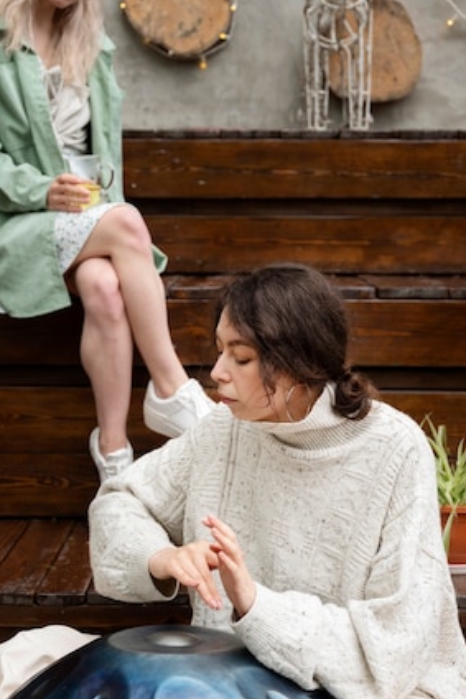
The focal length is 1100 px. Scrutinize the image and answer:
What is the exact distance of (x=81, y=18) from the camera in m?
2.81

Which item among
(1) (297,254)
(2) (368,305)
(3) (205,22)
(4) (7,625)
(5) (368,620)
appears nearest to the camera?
(5) (368,620)

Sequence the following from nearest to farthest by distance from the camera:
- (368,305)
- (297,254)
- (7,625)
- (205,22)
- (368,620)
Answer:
(368,620)
(7,625)
(368,305)
(297,254)
(205,22)

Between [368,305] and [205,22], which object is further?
[205,22]

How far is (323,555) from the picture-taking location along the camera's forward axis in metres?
1.66

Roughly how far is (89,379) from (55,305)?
0.21 metres

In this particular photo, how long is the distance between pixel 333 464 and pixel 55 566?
33.7 inches

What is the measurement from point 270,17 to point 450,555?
276 cm

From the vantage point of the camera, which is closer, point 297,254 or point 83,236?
point 83,236

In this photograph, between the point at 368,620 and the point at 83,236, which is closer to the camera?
the point at 368,620

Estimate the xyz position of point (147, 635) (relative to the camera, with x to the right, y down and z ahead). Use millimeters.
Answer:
(-121, 403, 1560)

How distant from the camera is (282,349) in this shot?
5.13 feet

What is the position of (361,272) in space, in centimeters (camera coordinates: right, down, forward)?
(39, -23, 329)

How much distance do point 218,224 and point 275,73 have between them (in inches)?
54.1

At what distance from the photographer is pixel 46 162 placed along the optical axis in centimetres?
274

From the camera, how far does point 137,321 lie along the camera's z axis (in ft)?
8.00

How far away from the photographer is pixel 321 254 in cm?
329

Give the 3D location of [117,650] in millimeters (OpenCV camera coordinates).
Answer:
(-157, 409, 1505)

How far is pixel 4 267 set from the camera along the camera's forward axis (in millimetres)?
2590

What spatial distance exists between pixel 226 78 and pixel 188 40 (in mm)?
216

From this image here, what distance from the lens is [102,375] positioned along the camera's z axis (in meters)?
2.43

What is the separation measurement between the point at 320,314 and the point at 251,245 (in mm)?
1708

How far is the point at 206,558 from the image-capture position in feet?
4.93
